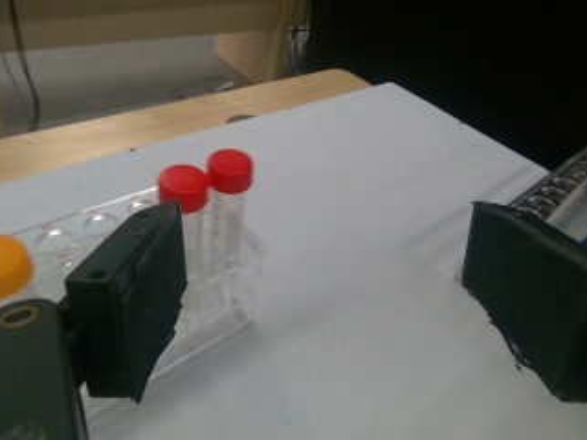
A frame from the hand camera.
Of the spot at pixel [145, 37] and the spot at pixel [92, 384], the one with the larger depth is the spot at pixel [145, 37].
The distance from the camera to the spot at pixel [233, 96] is 535 millimeters.
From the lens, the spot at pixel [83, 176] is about 343 millimeters away.
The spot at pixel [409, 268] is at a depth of 326 millimeters.
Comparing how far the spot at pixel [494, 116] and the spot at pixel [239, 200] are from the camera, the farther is the spot at pixel [494, 116].
